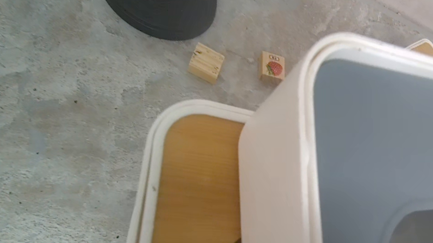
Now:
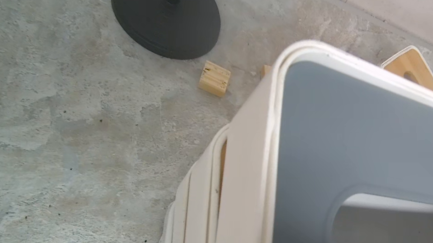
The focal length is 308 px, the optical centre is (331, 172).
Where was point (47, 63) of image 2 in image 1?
[18, 35]
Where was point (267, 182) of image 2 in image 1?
moved
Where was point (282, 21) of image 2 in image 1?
[285, 6]
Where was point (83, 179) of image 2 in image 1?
[50, 165]
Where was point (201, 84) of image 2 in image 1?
[191, 68]
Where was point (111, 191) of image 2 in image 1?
[82, 180]
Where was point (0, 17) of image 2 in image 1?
out of view
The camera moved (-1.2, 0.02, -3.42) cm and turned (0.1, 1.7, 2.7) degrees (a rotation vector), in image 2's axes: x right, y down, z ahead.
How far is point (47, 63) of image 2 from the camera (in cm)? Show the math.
Same point in image 1: (18, 35)
Lens distortion: small, but non-square pixels can throw off triangulation
Estimated depth ≈ 28.7 cm
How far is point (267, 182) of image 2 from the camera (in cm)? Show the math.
Same point in image 1: it moved, so can't triangulate
Estimated depth ≈ 9.5 cm
